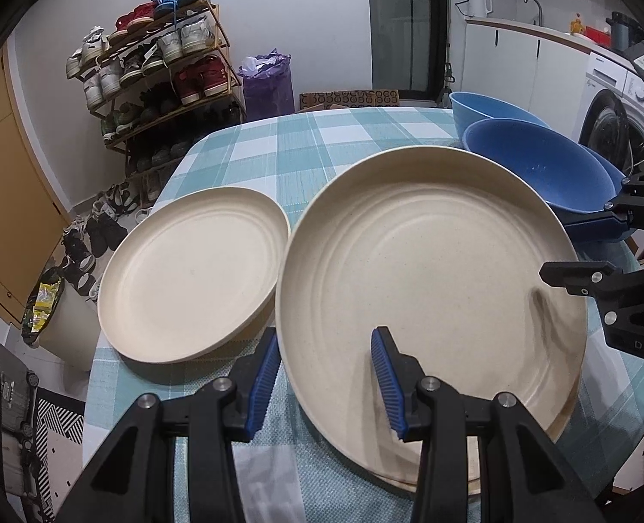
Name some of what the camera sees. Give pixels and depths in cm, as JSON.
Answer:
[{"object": "checked bench", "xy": [286, 151], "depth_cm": 37.4}]

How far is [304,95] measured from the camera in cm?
106.9

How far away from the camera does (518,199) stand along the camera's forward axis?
0.470 feet

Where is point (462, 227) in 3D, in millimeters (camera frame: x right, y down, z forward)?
(92, -23, 155)

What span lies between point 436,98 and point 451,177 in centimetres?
212.8

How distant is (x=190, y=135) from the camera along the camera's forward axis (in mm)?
993

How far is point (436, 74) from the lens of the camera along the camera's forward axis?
1529mm

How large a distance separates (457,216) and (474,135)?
13.4 centimetres

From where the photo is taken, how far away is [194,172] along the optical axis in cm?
36.8

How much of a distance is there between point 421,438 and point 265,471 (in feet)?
0.372

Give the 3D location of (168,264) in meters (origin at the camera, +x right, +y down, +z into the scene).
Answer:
(-0.151, 0.002, 0.229)

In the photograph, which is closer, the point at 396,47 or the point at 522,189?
the point at 522,189

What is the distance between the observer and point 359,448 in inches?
3.72

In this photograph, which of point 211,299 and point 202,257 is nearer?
point 211,299

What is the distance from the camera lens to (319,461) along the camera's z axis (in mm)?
121

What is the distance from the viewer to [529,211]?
0.461ft

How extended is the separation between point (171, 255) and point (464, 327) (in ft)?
0.846
